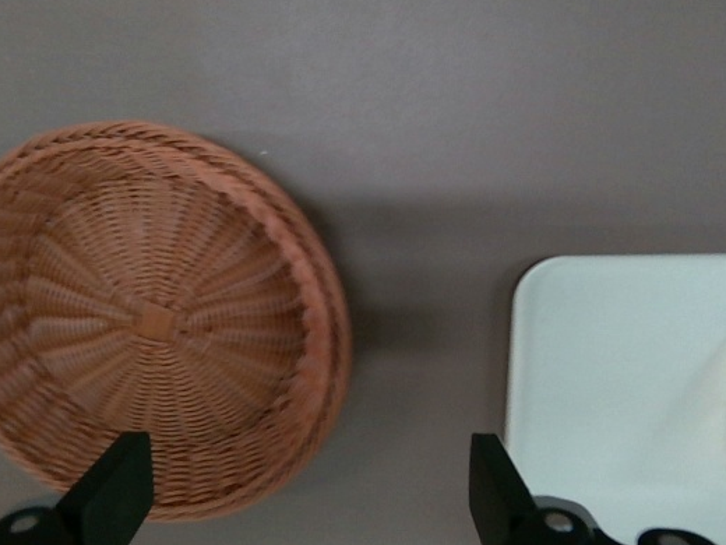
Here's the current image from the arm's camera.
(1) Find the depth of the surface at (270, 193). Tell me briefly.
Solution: The depth is 33.9 centimetres.
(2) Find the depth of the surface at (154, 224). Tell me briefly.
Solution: The depth is 39.3 centimetres.
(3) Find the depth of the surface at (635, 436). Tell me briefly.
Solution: The depth is 43.2 centimetres.
